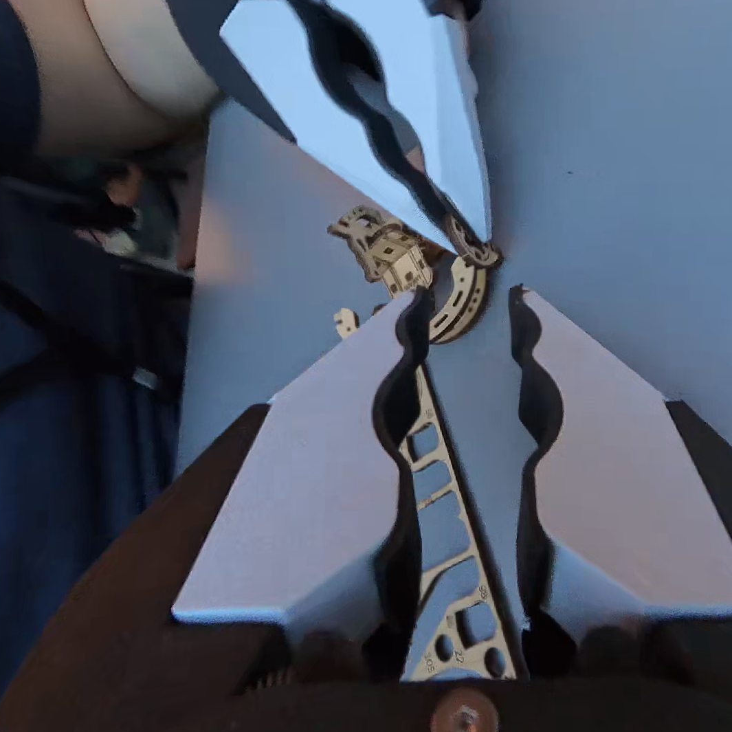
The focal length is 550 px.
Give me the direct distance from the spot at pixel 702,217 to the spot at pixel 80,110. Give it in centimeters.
39.2
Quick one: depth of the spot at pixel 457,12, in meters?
0.157
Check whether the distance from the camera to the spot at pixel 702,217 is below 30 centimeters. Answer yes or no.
Yes
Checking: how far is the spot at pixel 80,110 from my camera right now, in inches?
15.4
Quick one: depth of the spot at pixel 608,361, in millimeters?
97
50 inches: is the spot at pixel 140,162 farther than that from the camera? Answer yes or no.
Yes
